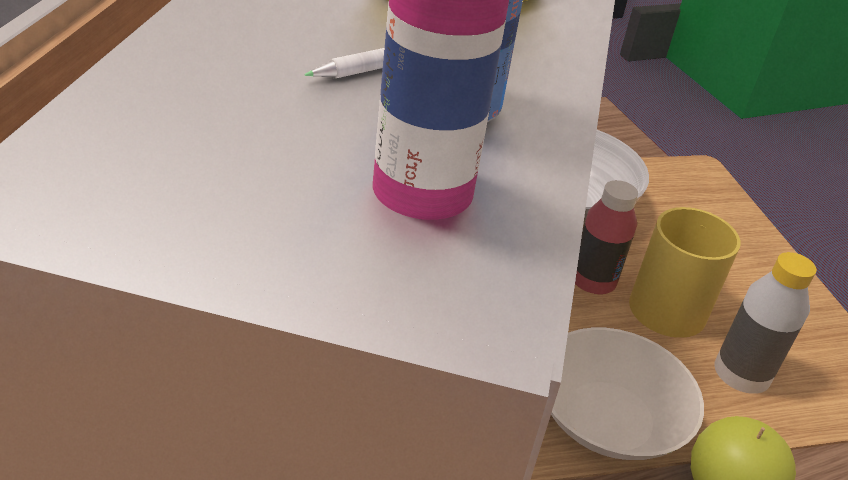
Relative to the camera, the bottle at (x=607, y=238) sits at a depth of 77.6 centimeters.
Of the mug at (x=681, y=276) and pixel (x=204, y=377), the more remote from the camera is the mug at (x=681, y=276).
With pixel (x=140, y=198) set to zero depth, pixel (x=803, y=447) sits at 36.3 centimeters.
